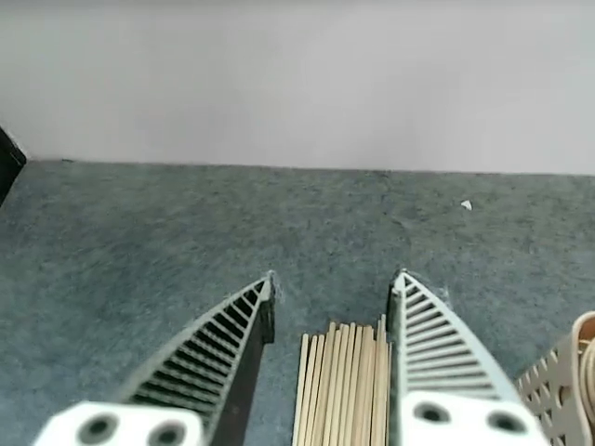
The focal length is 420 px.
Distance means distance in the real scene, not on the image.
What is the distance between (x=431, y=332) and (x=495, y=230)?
0.374 meters

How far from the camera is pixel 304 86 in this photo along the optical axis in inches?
16.39

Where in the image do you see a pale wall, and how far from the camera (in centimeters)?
[298, 83], 41.4 centimeters

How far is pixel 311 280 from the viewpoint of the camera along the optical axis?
1.382ft

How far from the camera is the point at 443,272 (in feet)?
1.351

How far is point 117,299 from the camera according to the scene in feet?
1.416

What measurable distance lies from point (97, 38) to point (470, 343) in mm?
436

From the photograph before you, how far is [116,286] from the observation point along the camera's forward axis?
1.448ft

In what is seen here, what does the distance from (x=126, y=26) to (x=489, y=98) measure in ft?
1.131

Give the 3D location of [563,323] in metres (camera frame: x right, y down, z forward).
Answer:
(0.235, 0.089, 0.372)

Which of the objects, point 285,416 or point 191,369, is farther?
point 285,416

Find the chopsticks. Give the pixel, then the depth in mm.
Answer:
(343, 380), 361 mm

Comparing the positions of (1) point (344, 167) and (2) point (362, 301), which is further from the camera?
(1) point (344, 167)

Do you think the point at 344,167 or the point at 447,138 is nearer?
the point at 447,138

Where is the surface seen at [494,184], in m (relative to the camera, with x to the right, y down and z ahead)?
(0.218, -0.043, 0.468)

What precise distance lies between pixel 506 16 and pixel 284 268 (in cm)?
29.5

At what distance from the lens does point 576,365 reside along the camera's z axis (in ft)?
0.705

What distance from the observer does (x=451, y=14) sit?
0.339m

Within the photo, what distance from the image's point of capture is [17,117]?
0.509 metres
